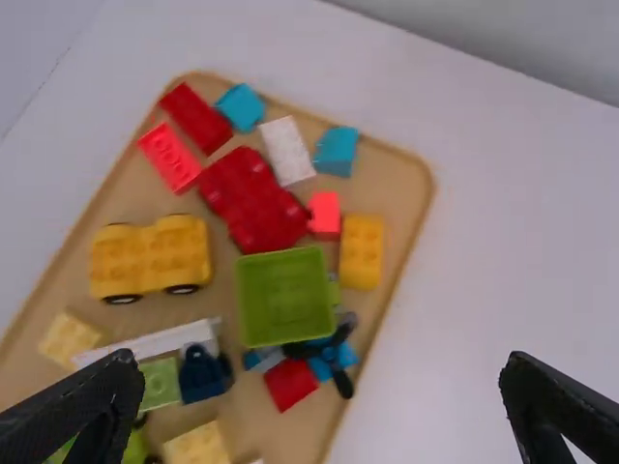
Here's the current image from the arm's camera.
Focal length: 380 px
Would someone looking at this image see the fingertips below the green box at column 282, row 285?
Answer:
Yes
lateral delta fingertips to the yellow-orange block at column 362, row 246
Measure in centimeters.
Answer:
3.5 cm right
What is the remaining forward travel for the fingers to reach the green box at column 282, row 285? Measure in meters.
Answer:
0.167 m
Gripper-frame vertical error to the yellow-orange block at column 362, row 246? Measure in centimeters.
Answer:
6.7 cm down
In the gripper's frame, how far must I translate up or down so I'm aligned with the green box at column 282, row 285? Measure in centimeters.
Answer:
8.5 cm down
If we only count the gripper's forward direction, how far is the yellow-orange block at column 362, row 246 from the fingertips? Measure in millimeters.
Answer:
197 mm
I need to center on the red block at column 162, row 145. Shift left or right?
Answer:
Left
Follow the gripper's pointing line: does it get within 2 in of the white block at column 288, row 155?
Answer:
Yes
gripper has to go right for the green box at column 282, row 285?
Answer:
No
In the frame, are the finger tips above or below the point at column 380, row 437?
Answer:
Above
